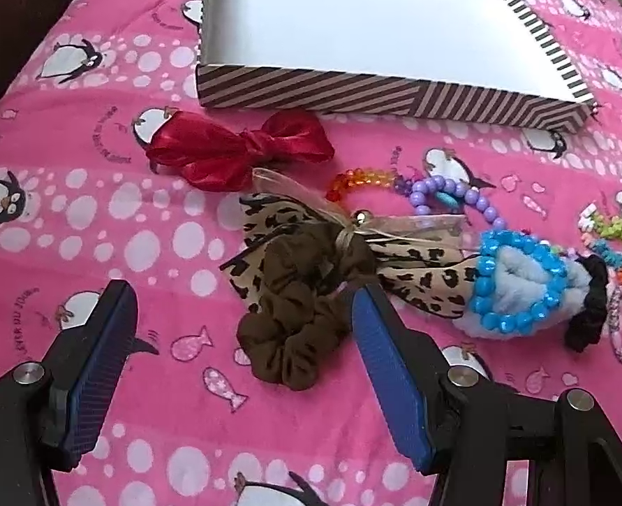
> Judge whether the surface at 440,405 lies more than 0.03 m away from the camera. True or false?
True.
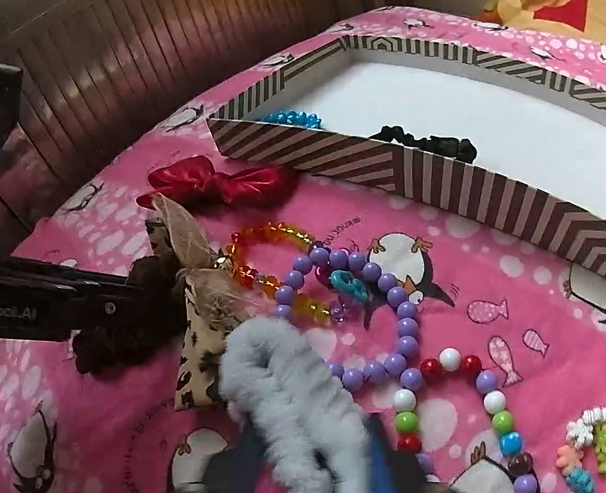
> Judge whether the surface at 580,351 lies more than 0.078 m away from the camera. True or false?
True.
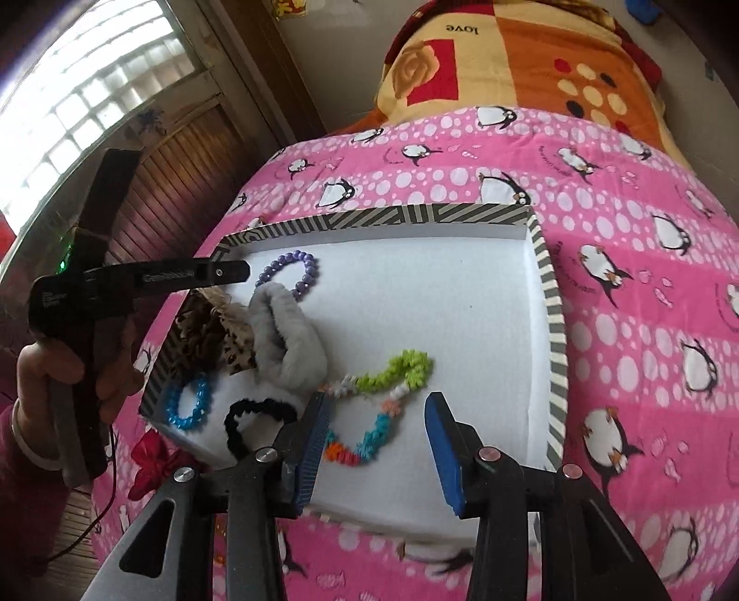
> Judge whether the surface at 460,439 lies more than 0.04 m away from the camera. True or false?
True.
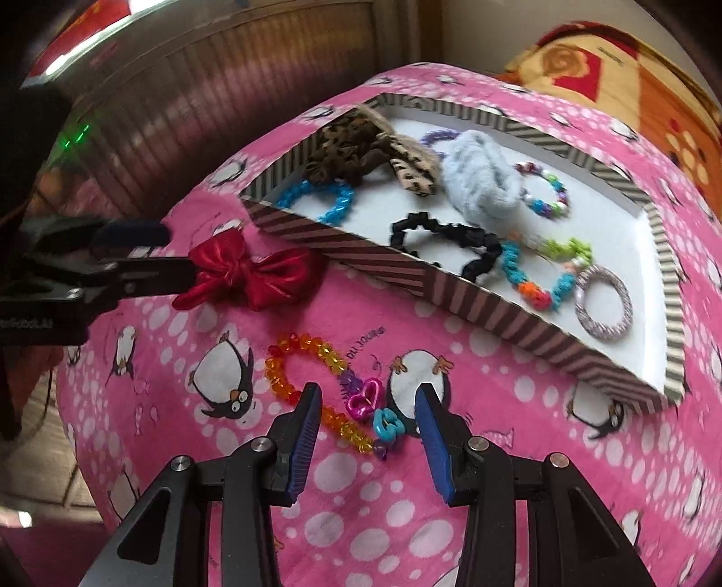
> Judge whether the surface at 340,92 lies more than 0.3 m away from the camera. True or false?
True.
